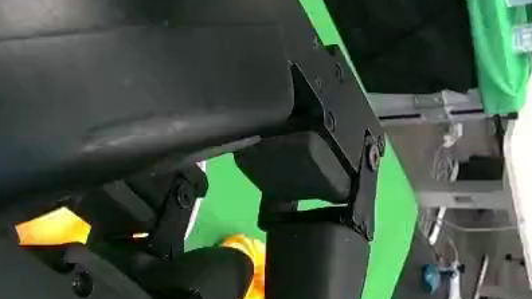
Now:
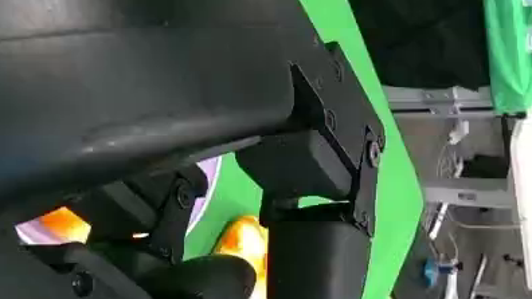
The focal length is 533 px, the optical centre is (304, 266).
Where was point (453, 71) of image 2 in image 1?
[440, 75]
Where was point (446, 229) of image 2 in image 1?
[445, 233]
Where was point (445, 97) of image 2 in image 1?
[434, 101]
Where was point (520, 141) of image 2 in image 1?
[513, 141]
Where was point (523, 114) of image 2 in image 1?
[514, 114]
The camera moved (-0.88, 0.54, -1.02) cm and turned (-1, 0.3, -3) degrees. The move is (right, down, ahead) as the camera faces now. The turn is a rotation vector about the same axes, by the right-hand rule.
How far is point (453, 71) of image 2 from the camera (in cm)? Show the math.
Match in image 1: (440, 75)
Lens distortion: small
Corrected for the turn = (440, 75) rotated by (1, -0.3, 3) degrees = (448, 72)
Shift in x = 448 - 453 = -5 px, too small to triangulate
Estimated depth ≈ 99.9 cm
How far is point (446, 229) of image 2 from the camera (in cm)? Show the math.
Match in image 1: (445, 233)
Lens distortion: small
Corrected for the turn = (445, 233) rotated by (1, -0.3, 3) degrees = (444, 231)
Shift in x = 444 - 446 = -2 px, too small to triangulate
Estimated depth ≈ 285.5 cm
